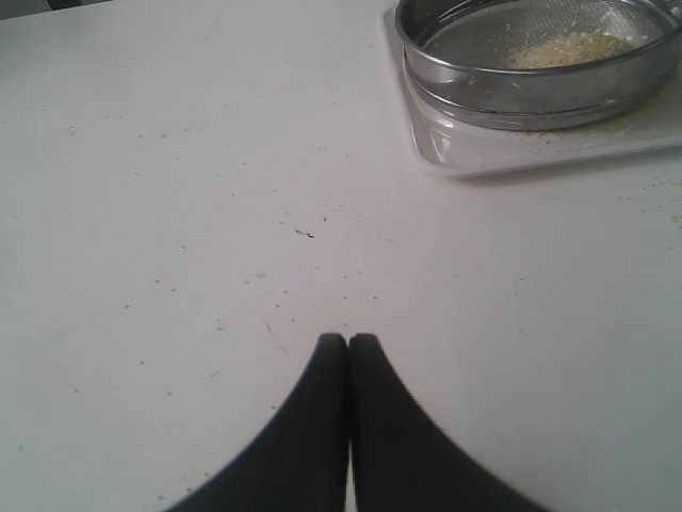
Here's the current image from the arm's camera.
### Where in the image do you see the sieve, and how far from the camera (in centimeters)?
x=538, y=80, 31.7 cm

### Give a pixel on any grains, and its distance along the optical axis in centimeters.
x=564, y=48, 40.6 cm

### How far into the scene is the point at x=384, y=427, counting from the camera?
7.9 cm

